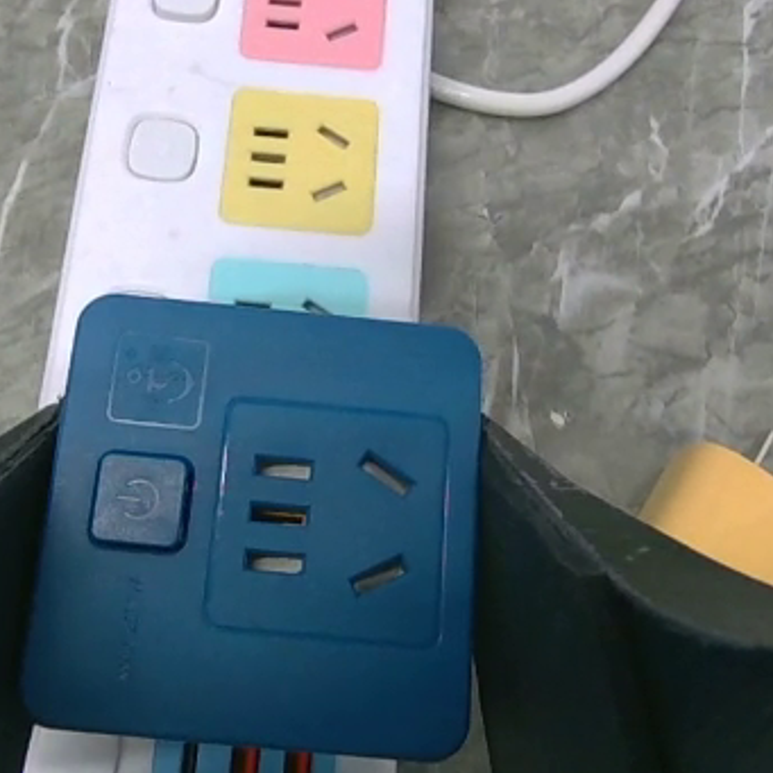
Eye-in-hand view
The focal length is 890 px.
Which side, right or left, should the arm veer to deliberately nudge the blue cube plug?
left
If you crop this photo from the top edge downward, is the white power strip the last of the two to be cut away, compared with the yellow cube adapter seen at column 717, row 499?
no
Turn the image a quarter turn anticlockwise: which of the blue cube plug or the white power strip is then nearer the right-hand edge?
the blue cube plug
If I crop a thin strip at a time from the right side, which of the blue cube plug or the yellow cube adapter stays in the picture longer?
the blue cube plug
Someone ordered these by distance from the lens, farthest first: the white power strip, then the blue cube plug. Is that correct or wrong?
correct
For a narrow frame that holds only half the photo, right or left, which half should go in so the yellow cube adapter is excluded?
left
